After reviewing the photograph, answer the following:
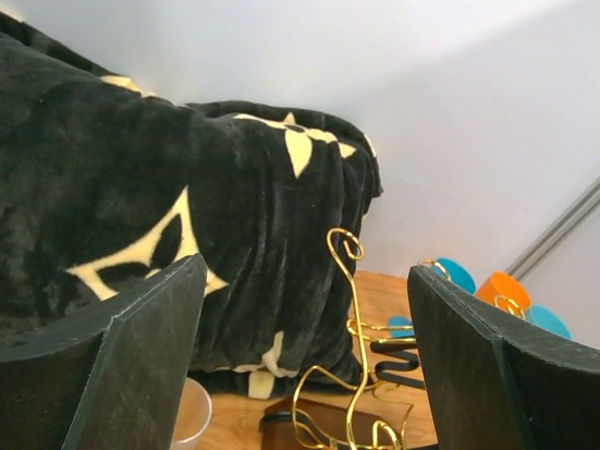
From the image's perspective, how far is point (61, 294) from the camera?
40.0cm

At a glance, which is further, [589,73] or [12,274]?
[589,73]

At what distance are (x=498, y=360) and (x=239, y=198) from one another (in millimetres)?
387

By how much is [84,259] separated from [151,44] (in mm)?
310

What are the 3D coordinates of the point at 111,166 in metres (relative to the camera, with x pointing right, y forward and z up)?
(-0.180, 0.405, 0.056)

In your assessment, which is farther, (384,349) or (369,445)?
(369,445)

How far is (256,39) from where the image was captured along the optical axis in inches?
22.41

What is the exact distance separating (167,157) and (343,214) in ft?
0.71

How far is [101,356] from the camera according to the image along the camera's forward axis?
0.08m

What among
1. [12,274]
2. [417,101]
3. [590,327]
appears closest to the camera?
[12,274]

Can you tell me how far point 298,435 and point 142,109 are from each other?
42.8 centimetres

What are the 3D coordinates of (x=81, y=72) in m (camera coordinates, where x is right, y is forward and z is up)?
(-0.240, 0.464, 0.167)

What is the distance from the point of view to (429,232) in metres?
0.86

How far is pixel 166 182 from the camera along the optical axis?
0.42 m

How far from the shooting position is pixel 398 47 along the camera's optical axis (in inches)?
23.74

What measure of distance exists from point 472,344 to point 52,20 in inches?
23.97

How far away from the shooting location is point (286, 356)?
1.730 ft

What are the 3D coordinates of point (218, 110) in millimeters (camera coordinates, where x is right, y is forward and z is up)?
(-113, 586, 158)

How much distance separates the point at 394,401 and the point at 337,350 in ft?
0.64

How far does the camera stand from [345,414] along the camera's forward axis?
0.62 m

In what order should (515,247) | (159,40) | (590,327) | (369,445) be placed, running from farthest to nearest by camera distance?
(515,247), (590,327), (369,445), (159,40)

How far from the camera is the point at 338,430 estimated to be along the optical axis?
0.59 meters

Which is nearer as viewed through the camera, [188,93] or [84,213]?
[84,213]
